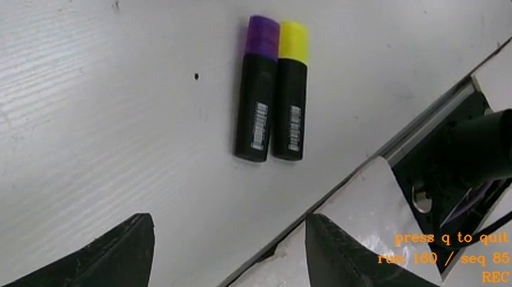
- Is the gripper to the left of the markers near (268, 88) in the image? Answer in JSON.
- {"value": true}
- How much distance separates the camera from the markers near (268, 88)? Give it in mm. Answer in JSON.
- {"value_mm": 312}
